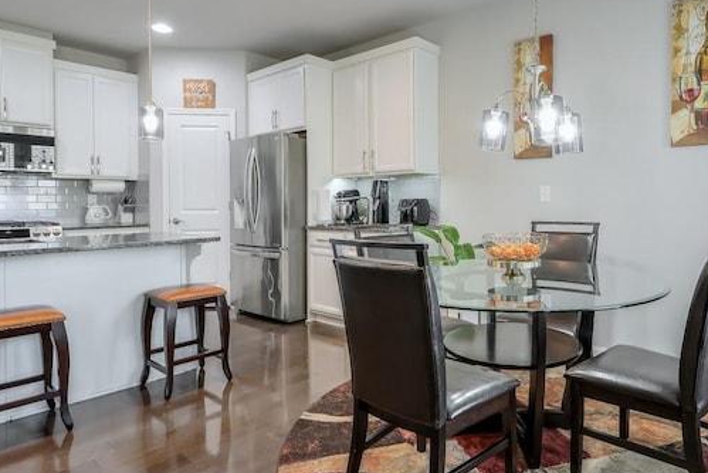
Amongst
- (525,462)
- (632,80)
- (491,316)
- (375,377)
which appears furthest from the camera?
(632,80)

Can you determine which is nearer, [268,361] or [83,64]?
[268,361]

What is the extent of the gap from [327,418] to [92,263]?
5.24 ft

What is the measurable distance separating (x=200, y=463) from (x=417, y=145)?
9.27 feet

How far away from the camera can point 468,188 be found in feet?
13.5

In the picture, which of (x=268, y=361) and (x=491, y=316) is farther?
(x=268, y=361)

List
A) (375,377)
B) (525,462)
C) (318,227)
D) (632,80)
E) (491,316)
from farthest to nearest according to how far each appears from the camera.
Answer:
1. (318,227)
2. (632,80)
3. (491,316)
4. (525,462)
5. (375,377)

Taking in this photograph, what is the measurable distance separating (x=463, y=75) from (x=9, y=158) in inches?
158

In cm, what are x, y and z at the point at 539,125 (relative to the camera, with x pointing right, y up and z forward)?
(83, 49, 216)

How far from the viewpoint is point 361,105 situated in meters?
4.52

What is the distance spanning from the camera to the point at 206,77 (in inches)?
204

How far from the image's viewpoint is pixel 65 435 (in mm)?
2492

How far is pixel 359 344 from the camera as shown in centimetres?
173

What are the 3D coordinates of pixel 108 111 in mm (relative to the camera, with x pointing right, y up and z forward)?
(-2511, 1287, 5219)

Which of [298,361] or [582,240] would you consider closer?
[582,240]

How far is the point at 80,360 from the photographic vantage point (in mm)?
2909

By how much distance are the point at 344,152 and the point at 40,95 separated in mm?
2819

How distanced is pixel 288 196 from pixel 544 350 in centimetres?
299

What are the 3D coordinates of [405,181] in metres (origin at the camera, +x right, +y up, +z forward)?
(0.48, 0.51, 4.57)

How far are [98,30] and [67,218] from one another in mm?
1890

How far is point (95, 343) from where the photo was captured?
117 inches

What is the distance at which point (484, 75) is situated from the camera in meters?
3.95

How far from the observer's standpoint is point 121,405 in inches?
112
